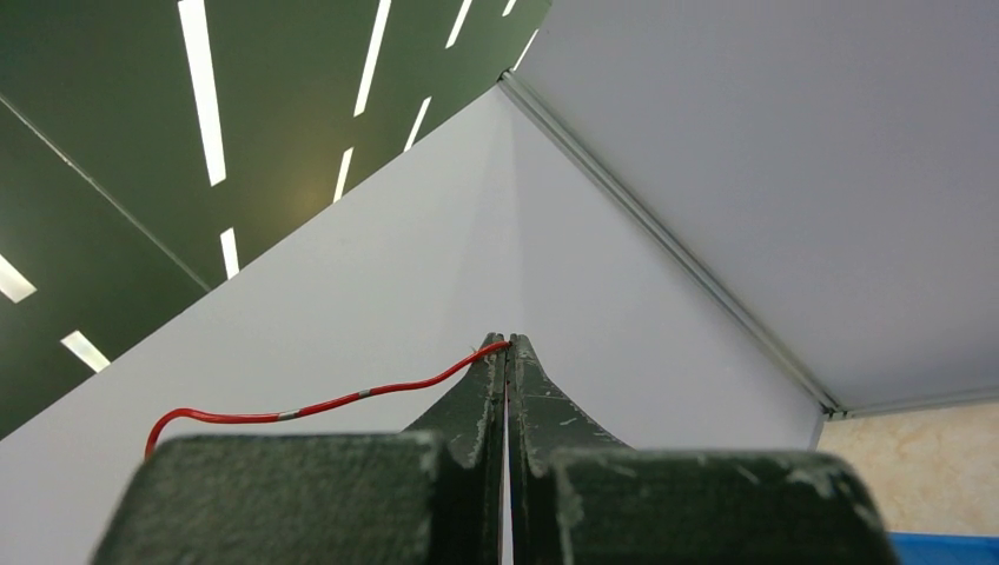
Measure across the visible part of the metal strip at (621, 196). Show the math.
Physical size ≈ 96.5 cm
Edges: (501, 75), (834, 410)
Size in pixels = √((834 - 501)² + (410 - 75)²) = 472 px
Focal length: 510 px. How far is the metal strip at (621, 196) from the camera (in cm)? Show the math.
Depth = focal length × physical size / size in pixels = 510 × 96.5 / 472 = 104.3 cm
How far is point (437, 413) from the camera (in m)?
0.089
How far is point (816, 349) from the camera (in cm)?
98.7
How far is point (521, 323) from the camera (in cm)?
85.2
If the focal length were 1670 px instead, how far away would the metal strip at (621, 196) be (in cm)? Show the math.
Depth = focal length × physical size / size in pixels = 1670 × 96.5 / 472 = 341.4 cm
